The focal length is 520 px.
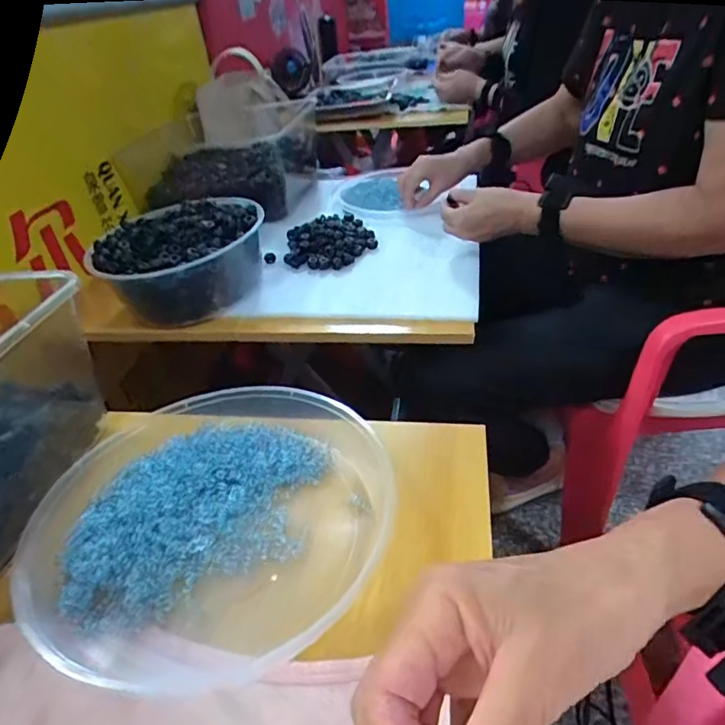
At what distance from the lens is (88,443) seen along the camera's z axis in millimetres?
426

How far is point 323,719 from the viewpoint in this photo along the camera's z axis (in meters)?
0.265

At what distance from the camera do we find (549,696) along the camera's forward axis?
0.171m

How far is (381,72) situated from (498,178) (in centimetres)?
80.7

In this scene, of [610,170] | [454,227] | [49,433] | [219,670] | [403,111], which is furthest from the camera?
[403,111]

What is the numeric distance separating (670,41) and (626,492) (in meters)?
0.756

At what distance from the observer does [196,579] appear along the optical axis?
0.329 m

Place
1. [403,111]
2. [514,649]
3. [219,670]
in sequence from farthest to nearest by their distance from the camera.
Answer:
[403,111], [219,670], [514,649]

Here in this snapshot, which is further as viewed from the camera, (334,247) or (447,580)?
(334,247)

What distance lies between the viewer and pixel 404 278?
72.7cm

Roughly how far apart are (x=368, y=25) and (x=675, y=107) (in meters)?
2.365

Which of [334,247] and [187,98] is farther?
[187,98]

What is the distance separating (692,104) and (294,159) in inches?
26.35

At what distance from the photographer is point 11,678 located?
0.958ft

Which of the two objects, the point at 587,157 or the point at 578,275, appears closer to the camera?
the point at 587,157

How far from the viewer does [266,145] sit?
867 mm

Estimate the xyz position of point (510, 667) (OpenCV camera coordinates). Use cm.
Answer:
(4.9, 10.2, 17.4)

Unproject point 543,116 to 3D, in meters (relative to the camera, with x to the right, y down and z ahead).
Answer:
(0.304, -0.413, 0.877)

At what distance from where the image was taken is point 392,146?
1.647 m

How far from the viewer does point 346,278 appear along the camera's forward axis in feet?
2.420

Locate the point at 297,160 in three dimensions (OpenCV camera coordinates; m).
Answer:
(-0.126, -0.391, 1.012)

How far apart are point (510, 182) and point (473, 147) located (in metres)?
0.172

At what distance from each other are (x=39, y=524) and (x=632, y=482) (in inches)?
39.30
